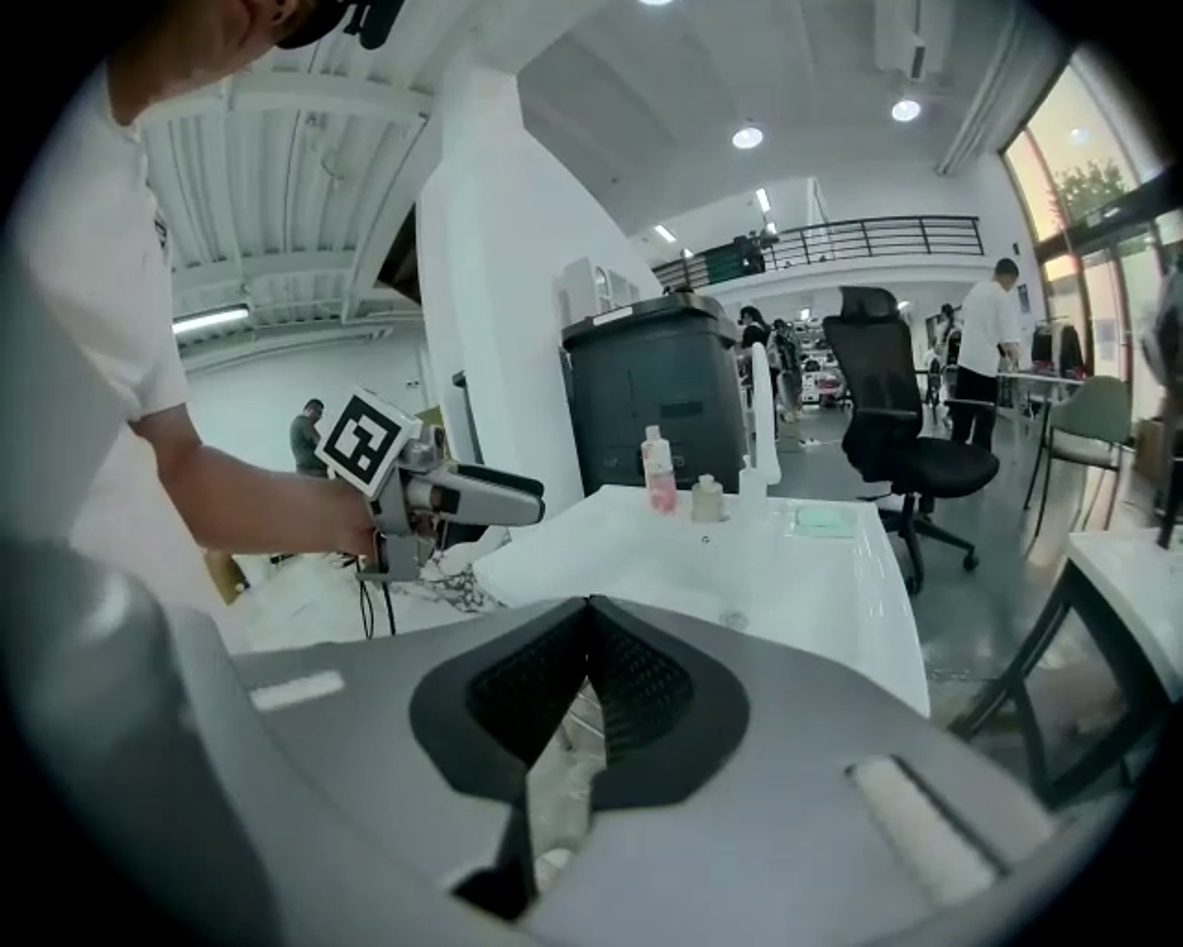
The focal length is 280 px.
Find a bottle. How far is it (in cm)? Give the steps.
Position in the image: (657, 467)
Edge pixels: (653, 425), (664, 512)
Size in pixels = √((664 - 653)² + (512 - 425)²) = 88 px
Real size ≈ 20.4 cm
Distance = focal length · real size / size in pixels = 280 · 20.4 / 88 = 64.9 cm
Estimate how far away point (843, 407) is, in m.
3.791
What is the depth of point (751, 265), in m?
4.073
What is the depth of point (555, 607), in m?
0.095
